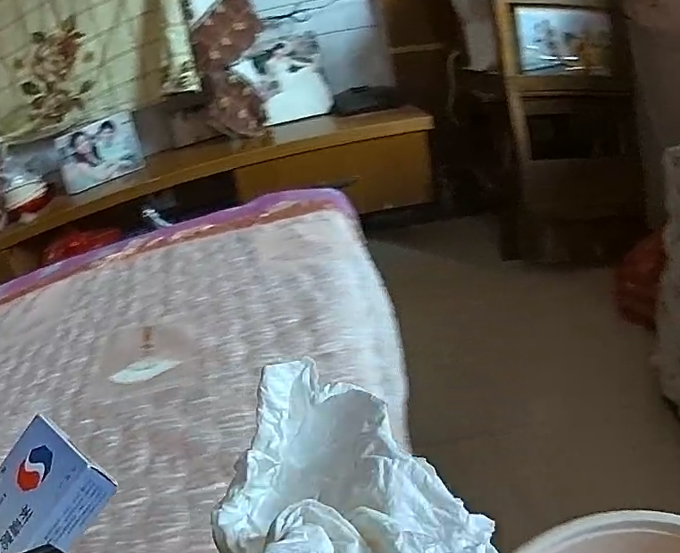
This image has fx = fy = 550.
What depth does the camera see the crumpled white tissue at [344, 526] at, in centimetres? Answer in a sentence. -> The estimated depth of the crumpled white tissue at [344, 526] from the camera is 10.9 cm.
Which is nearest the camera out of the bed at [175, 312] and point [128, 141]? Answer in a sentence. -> Of the two, the bed at [175, 312] and point [128, 141], the one nearest the camera is the bed at [175, 312].
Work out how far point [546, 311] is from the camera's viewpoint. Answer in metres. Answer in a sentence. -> Point [546, 311] sits 1.245 m from the camera.
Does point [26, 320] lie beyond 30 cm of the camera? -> Yes
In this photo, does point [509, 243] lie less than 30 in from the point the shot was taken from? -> No
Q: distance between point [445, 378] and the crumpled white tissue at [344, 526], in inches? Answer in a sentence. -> The direct distance between point [445, 378] and the crumpled white tissue at [344, 526] works out to 40.1 in.
